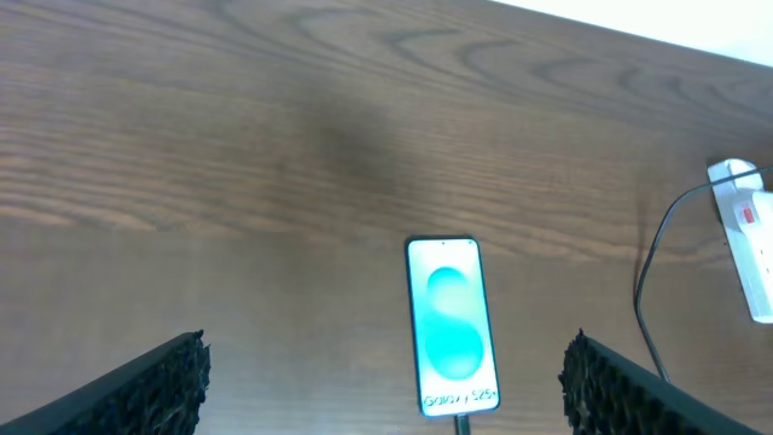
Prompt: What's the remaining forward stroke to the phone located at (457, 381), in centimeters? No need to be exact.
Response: 18

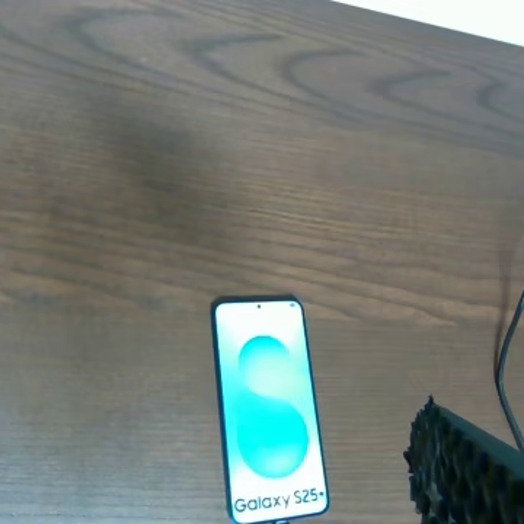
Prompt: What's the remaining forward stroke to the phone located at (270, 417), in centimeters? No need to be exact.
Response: 19

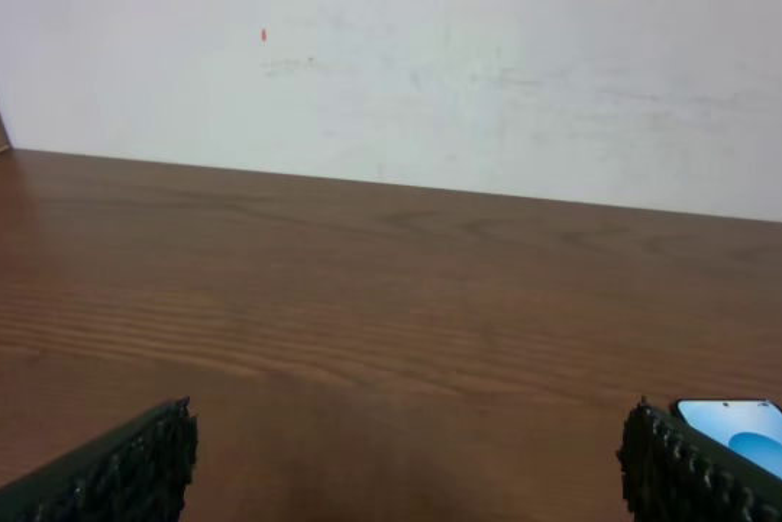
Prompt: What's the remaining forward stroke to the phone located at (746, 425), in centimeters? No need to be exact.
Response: 16

